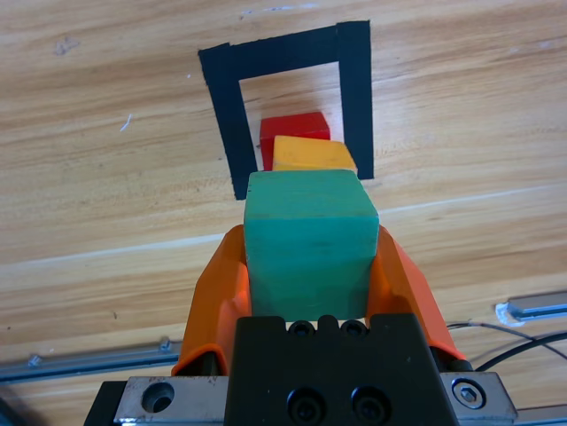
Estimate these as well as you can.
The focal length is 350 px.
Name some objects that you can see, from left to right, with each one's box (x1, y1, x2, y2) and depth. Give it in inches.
1. metal rail: [0, 338, 182, 385], 12.9 in
2. red block: [260, 112, 330, 171], 8.0 in
3. yellow block: [273, 136, 357, 172], 6.8 in
4. metal rail: [507, 291, 567, 321], 12.0 in

